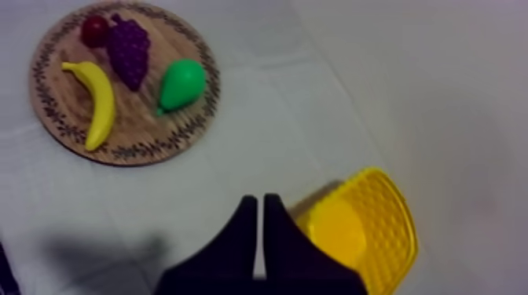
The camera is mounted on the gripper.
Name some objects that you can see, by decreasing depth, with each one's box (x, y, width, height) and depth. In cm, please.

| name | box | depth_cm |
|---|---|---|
| yellow plastic basket | [295, 168, 123, 127] | 50.1 |
| green toy pear | [157, 59, 49, 56] | 38.6 |
| purple toy grapes | [107, 14, 43, 77] | 37.7 |
| red toy cherry | [81, 16, 28, 32] | 36.0 |
| yellow toy banana | [62, 61, 54, 90] | 34.3 |
| round wooden plate | [30, 2, 190, 164] | 33.1 |

